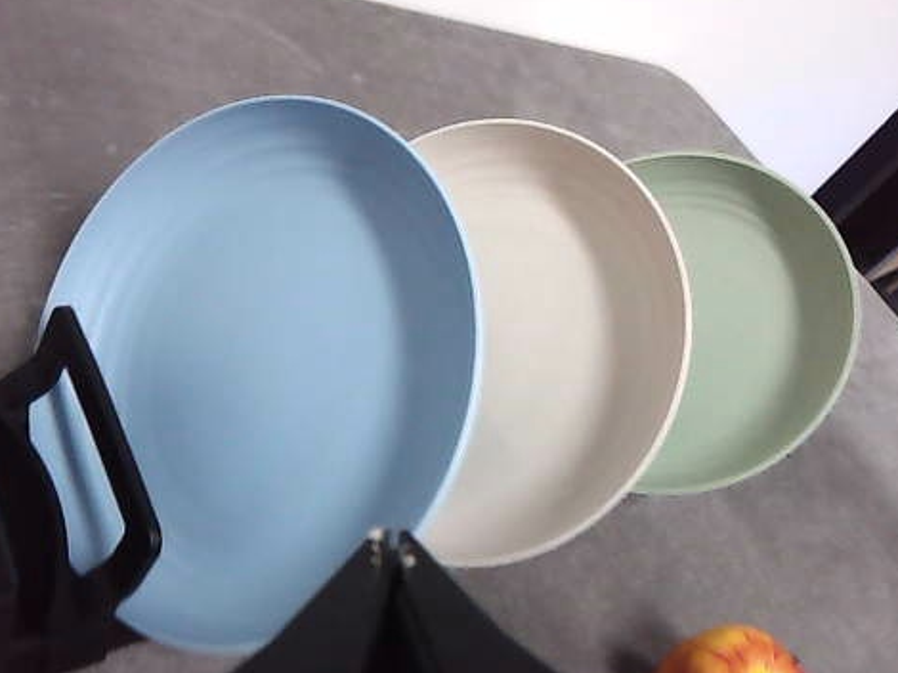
Which way must the blue plate at [268, 283] move to reach the sage-green plate at [765, 255], left or right?

right

Suppose the apple doesn't move. Would the gripper need to move left to come in line with it? Yes or no?

no

To reach the apple, which vertical direction in the picture must the blue plate at [268, 283] travel?

down

Does a forward translation of 53cm carry the gripper's fingertips past the point level with the sage-green plate at [765, 255]? Yes or no?

yes

In image coordinates, must the apple move up or down to reach the sage-green plate at [765, 255]?

up

